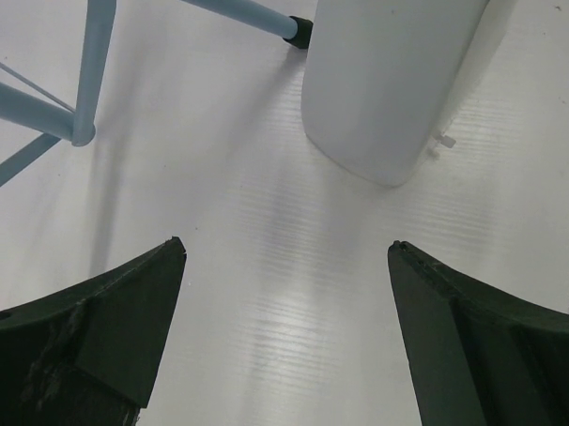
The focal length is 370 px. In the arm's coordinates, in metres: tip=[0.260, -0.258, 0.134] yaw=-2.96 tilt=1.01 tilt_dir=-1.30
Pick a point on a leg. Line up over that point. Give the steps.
Leg: at (90, 79)
Going straight down, the gripper lands at: (318, 251)
Gap right in the picture ≈ -0.111 m
Gap up in the picture ≈ 0.092 m
Picture right, in the arm's axes = (cos(yaw), sin(yaw)) = (cos(-2.96), sin(-2.96)) = (-0.984, -0.181)
Picture up, in the arm's axes = (-sin(yaw), cos(yaw)) = (0.181, -0.984)
Move = gap right · picture right + gap up · picture up = -0.111 · (-0.984, -0.181) + 0.092 · (0.181, -0.984) = (0.126, -0.070) m
Goal = tip + move = (0.260, -0.258) + (0.126, -0.070) = (0.386, -0.328) m
Length of the move = √(0.126² + (-0.070)²) = 0.144 m
Lined up to begin with (within 0.02 m)? 0.144 ≥ 0.02, so no
